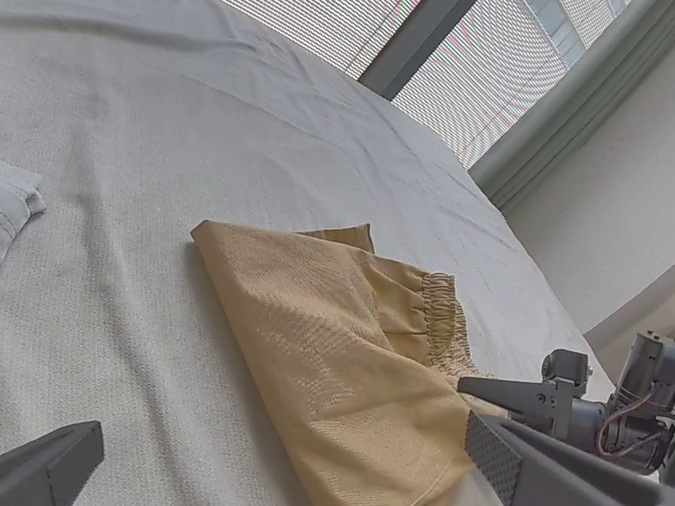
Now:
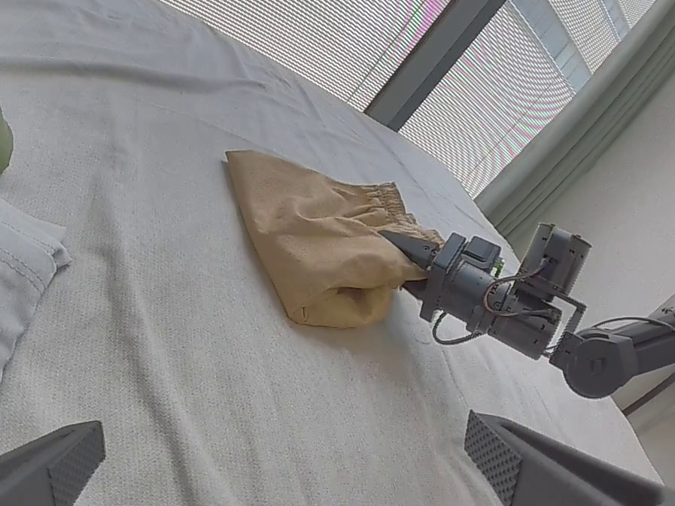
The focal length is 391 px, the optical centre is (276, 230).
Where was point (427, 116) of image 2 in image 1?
[420, 88]
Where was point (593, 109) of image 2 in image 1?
[589, 83]
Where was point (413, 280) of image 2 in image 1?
moved
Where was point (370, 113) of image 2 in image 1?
[363, 81]
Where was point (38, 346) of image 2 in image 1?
[8, 293]
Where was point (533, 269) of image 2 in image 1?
moved
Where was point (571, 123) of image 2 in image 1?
[567, 97]
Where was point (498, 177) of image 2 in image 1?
[491, 149]
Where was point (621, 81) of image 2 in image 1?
[618, 56]
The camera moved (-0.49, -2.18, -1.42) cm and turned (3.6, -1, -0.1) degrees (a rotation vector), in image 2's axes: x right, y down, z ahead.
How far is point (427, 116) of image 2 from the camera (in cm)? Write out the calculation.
Match in image 1: (420, 88)
Lens distortion: too large to triangulate
Depth by eye ≈ 148.3 cm
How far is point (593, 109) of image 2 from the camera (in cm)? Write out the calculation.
Match in image 1: (589, 83)
Lens distortion: too large to triangulate
Depth by eye ≈ 145.3 cm
